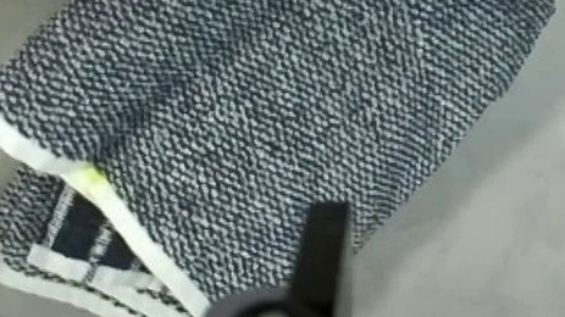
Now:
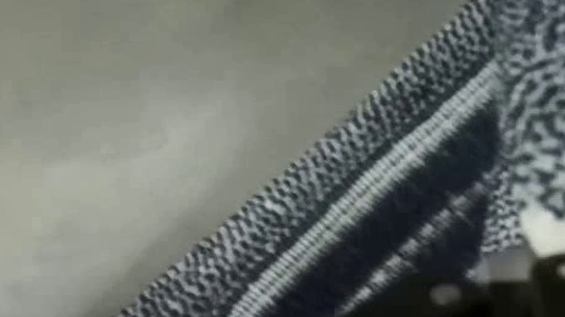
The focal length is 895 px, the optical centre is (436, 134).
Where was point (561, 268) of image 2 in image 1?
on the gripper
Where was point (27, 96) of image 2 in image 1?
out of view
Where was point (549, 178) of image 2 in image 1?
moved
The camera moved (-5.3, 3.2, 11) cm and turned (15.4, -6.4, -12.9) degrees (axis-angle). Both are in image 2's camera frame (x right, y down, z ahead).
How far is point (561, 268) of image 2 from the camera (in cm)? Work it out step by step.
Same point in image 1: it moves with the camera, so can't triangulate
Depth by eye ~ 12.8 cm
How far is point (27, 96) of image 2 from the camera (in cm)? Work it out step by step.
Same point in image 1: out of view, so can't triangulate
Depth by eye ~ 24.9 cm
